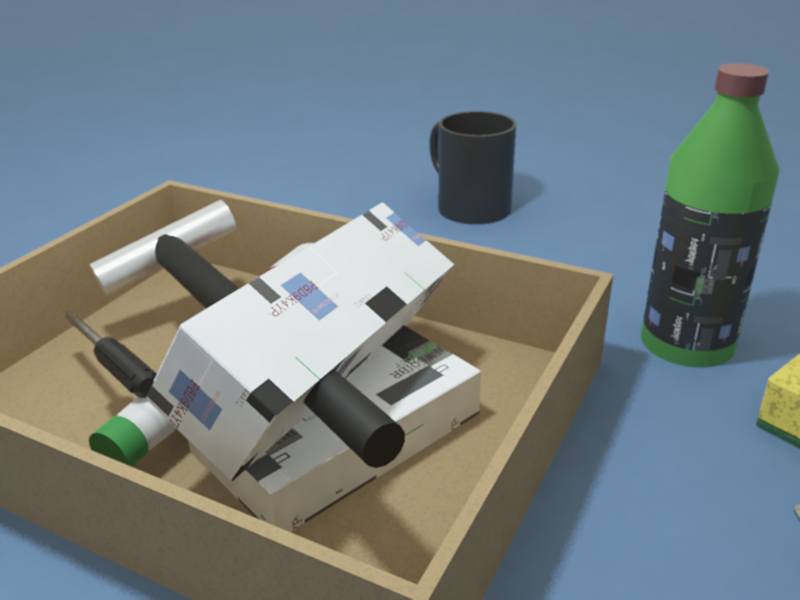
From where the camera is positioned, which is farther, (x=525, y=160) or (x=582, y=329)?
(x=525, y=160)

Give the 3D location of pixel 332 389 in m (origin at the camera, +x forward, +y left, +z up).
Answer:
(0.403, 0.035, -0.046)

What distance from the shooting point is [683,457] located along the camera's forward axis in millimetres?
493

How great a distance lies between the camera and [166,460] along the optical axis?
1.625 feet

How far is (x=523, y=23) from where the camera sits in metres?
1.562

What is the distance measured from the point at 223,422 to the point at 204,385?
22mm

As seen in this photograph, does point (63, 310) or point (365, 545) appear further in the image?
point (63, 310)

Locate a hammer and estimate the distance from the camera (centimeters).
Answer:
(212,287), 51.5 centimeters

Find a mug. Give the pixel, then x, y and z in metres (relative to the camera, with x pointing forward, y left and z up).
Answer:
[474,166], at (0.752, -0.072, 0.128)

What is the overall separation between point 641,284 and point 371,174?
355 mm

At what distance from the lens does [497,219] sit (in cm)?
78.7

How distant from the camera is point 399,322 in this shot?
52.5 cm

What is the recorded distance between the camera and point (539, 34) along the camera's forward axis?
1478 millimetres

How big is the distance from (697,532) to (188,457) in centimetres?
30.9

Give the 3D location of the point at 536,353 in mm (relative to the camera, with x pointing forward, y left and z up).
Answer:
(587, -102, -40)

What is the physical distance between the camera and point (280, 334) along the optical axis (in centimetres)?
41.7

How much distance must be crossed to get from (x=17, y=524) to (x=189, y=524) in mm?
150

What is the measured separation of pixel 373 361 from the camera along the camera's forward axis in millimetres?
519

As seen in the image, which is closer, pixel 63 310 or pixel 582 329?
pixel 582 329
